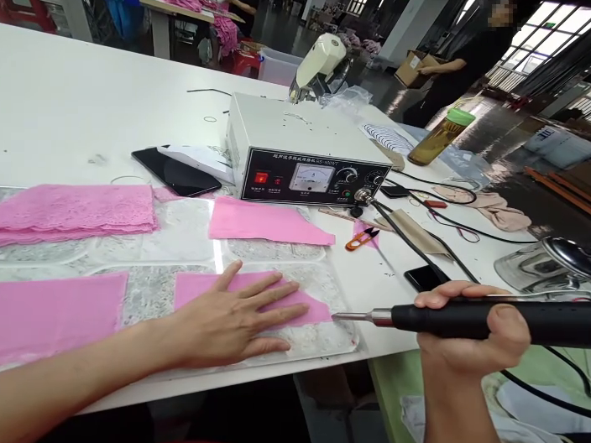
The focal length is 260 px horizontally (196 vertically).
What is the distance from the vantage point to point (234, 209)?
389mm

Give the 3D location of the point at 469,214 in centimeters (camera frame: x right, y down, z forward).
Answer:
(43.4, -2.2, 67.7)

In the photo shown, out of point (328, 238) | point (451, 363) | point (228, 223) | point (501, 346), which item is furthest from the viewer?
point (328, 238)

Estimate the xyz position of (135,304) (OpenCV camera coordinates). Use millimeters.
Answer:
(-163, 112, 258)

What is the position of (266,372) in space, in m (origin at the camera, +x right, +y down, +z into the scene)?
(-0.030, 0.203, 0.260)

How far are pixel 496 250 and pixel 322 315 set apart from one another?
0.49 metres

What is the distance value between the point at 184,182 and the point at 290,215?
21.1 centimetres

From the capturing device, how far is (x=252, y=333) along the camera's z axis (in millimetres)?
244

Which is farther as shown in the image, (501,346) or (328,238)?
(328,238)

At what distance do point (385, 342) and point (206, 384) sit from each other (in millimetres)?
216

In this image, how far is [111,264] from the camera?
0.28m

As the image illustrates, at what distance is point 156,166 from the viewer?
468 mm

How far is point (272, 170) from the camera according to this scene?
40.3cm

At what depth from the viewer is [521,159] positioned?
6.63 m

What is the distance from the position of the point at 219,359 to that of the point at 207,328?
1.53 inches

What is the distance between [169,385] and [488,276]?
1.805ft

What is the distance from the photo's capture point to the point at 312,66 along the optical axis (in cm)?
73.6

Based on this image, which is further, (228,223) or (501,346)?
(228,223)

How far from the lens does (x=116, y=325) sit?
23.8cm

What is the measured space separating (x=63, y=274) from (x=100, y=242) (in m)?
0.06

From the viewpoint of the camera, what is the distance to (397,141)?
982 millimetres

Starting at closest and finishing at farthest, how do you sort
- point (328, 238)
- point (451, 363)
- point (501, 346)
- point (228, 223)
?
point (501, 346), point (451, 363), point (228, 223), point (328, 238)
